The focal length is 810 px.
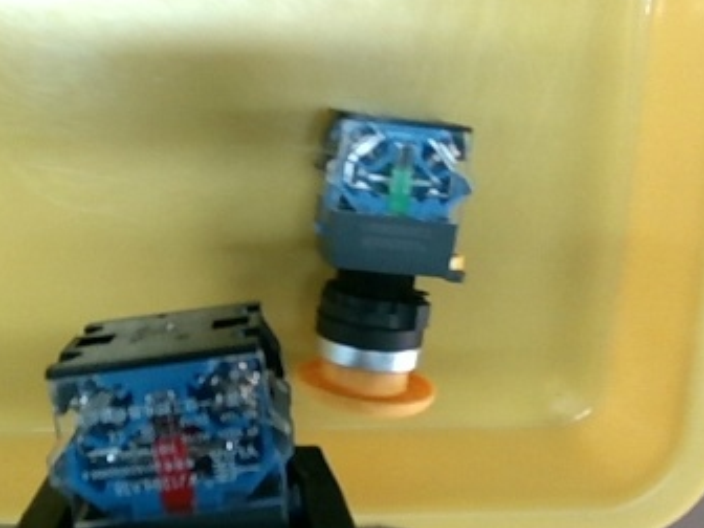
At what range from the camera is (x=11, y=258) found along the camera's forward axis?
22.2 cm

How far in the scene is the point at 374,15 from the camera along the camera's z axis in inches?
8.69

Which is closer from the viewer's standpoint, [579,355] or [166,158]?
[166,158]

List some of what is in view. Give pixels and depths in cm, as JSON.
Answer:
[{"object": "yellow-orange button", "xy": [390, 254], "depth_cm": 21.2}]

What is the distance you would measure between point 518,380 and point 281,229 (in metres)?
0.088

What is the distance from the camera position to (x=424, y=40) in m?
0.225

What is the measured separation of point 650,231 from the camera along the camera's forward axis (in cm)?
24.3

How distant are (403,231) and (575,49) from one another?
76 millimetres

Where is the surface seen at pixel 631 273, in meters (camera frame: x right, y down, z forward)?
(0.081, 0.002, 0.250)

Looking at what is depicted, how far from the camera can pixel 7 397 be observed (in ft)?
0.764

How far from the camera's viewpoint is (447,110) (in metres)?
0.232

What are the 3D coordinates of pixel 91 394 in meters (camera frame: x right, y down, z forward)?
(-0.041, 0.020, 0.124)

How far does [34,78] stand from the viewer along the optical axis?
0.209 metres

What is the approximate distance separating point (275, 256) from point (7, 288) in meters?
0.078

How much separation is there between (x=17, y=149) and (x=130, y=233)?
39 millimetres

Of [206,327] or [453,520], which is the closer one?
[206,327]

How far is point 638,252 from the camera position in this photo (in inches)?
9.74

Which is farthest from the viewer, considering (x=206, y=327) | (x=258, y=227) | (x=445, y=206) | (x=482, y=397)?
(x=482, y=397)
